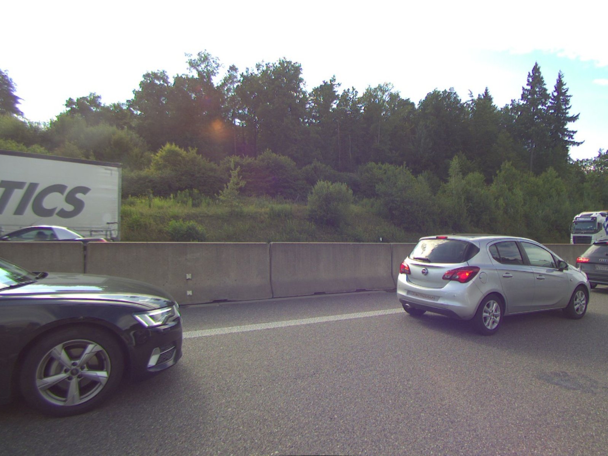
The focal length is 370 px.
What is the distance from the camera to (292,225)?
3262 centimetres

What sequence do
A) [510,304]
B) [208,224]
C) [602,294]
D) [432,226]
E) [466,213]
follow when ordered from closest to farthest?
[510,304], [602,294], [208,224], [432,226], [466,213]

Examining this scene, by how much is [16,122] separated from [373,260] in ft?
173

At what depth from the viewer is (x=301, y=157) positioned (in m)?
65.2

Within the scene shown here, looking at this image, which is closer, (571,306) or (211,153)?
(571,306)

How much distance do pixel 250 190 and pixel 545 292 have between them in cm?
3678

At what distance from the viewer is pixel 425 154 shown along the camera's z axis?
250 feet

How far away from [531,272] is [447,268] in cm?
152

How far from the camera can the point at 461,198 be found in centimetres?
4566

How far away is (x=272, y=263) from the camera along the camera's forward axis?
331 inches

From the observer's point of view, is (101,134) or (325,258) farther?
(101,134)

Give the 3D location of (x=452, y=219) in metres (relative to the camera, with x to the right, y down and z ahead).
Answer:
(17.78, -0.94, 44.01)

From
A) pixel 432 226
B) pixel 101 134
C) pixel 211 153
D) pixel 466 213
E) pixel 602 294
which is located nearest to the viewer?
pixel 602 294

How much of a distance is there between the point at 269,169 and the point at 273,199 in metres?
4.53

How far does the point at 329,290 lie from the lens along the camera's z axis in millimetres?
8959

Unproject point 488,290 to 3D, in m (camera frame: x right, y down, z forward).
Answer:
(2.91, 0.94, 5.77)

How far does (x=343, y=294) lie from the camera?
28.1 ft

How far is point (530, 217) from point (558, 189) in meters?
16.1

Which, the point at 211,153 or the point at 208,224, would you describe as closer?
the point at 208,224

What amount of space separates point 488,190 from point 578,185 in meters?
29.2

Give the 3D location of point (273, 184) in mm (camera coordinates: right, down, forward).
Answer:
(-3421, -4697, 42842)

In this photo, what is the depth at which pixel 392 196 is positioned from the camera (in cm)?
3976

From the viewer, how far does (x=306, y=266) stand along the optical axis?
881 cm
